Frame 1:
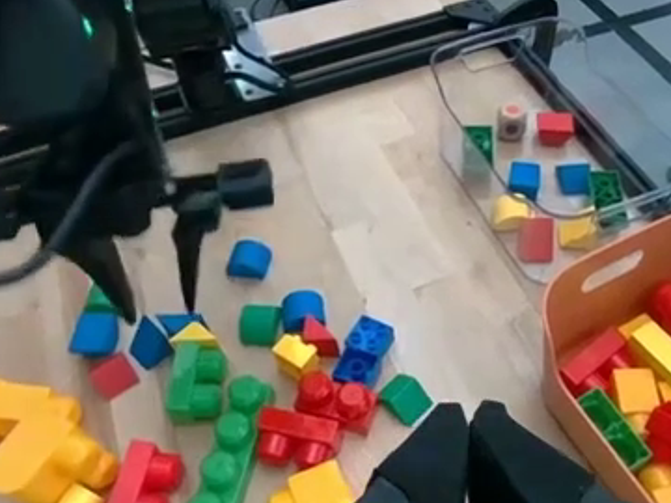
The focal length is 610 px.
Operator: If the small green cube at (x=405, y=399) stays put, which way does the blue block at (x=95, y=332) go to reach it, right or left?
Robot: right
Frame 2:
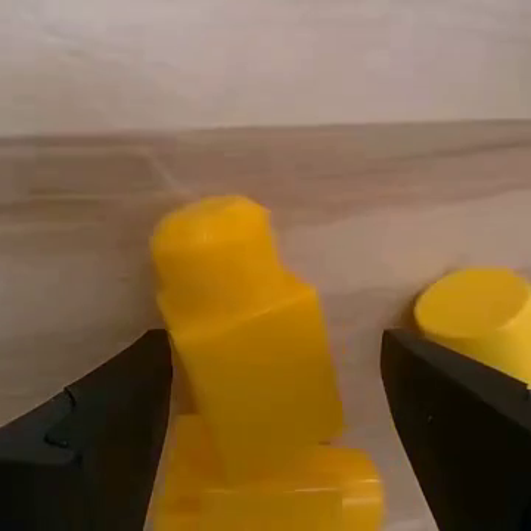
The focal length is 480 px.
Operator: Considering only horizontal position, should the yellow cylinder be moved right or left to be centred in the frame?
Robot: left
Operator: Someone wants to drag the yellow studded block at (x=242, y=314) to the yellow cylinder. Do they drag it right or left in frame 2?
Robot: right
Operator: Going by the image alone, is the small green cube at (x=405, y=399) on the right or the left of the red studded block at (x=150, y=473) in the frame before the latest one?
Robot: right
